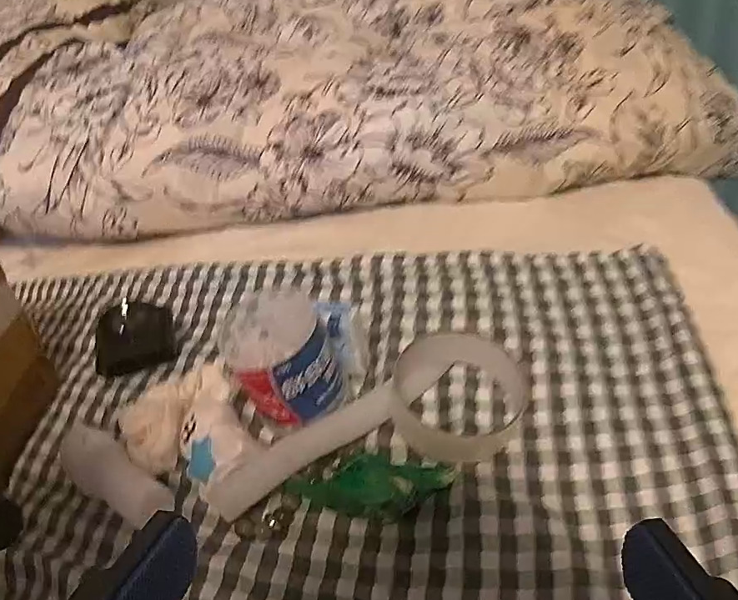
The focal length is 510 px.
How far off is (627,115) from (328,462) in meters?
0.477

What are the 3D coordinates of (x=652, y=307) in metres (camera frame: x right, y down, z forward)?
(0.214, 0.000, 0.349)

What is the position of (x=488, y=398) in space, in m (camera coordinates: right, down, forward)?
(0.078, 0.064, 0.326)

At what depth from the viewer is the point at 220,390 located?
1.039ft

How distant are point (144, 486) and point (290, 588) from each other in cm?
10.8

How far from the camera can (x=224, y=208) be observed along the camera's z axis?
0.533 metres

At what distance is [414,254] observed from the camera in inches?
17.68

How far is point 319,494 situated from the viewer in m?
0.269

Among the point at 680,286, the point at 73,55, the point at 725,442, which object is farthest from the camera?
the point at 73,55

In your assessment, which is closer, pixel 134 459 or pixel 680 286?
pixel 134 459

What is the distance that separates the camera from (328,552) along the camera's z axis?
0.842 feet

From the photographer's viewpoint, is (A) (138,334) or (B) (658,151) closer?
(A) (138,334)

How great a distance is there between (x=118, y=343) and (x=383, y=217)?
0.944 ft

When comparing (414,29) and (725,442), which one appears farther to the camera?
(414,29)

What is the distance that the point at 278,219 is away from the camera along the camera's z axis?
55.6cm

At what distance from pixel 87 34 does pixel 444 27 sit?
0.572 meters

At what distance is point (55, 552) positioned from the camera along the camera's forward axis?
0.263 meters

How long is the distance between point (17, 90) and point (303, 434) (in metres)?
0.635

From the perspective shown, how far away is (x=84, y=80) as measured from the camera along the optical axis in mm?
546

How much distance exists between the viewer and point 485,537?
0.804 ft

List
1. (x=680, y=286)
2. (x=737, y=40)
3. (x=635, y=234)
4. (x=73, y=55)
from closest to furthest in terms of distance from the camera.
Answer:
(x=680, y=286) → (x=635, y=234) → (x=73, y=55) → (x=737, y=40)

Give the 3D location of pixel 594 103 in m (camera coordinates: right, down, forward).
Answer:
(0.242, -0.225, 0.503)

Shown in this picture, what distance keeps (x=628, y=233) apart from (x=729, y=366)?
0.190 meters
